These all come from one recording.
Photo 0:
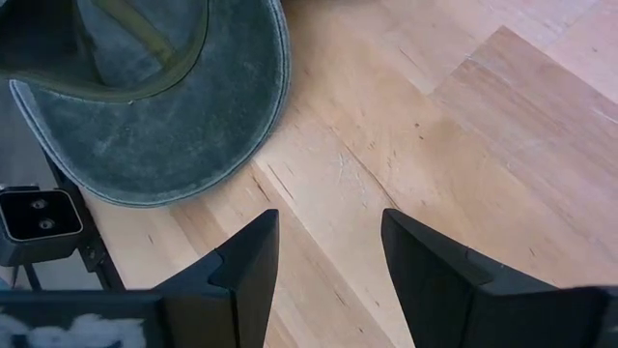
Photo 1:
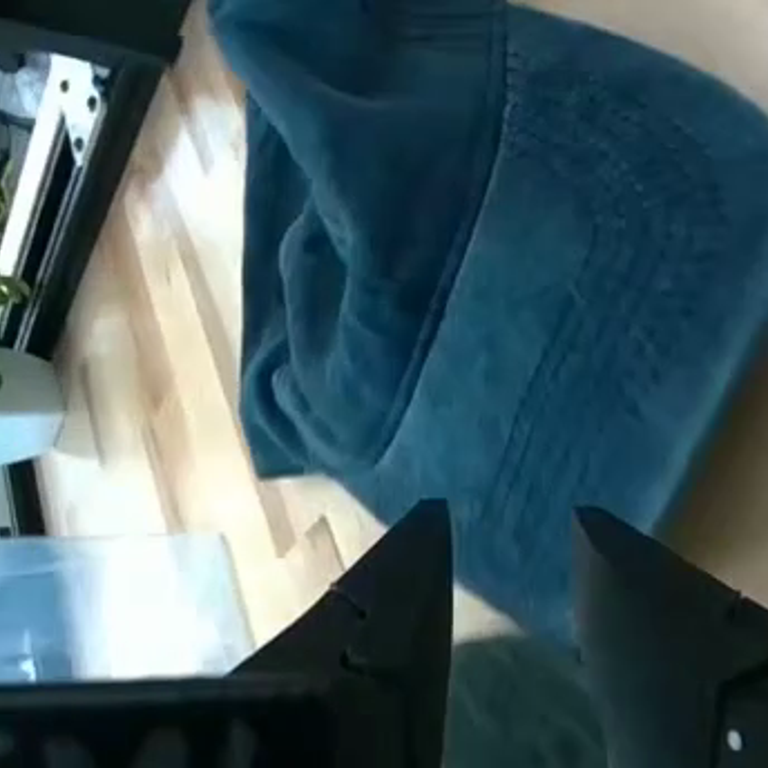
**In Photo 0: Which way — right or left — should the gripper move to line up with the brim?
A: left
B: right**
A: left

